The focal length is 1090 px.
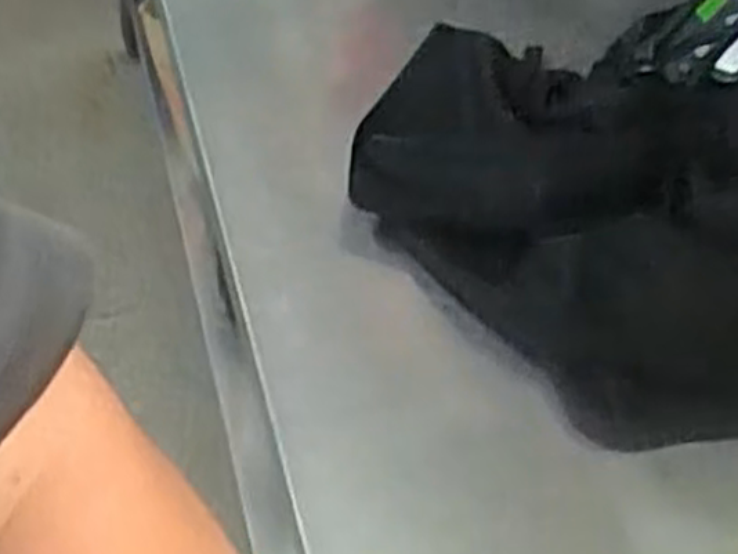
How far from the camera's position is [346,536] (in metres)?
0.588

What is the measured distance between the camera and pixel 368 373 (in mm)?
641

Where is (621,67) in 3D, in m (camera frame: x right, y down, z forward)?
(0.170, -0.144, 0.760)

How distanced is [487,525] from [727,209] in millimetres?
234

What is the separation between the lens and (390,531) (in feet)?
1.939

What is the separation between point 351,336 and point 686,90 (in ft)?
0.920

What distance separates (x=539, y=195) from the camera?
703 mm

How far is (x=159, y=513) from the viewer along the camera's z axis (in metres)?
0.255

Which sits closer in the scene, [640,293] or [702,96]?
[640,293]

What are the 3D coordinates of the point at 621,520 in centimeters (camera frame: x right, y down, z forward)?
(13.3, 12.9, 62.2)

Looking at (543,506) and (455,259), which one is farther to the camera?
(455,259)

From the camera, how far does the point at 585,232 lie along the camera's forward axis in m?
0.670

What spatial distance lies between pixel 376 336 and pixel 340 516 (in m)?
0.115

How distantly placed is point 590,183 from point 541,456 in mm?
174

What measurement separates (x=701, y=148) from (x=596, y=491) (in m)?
0.222

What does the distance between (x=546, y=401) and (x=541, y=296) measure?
2.46 inches

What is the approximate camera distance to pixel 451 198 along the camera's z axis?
2.346 feet

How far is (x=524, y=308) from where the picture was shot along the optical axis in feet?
2.186

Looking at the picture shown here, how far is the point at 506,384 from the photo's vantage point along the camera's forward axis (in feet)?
2.129

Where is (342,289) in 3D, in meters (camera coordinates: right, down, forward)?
(-0.018, 0.007, 0.692)
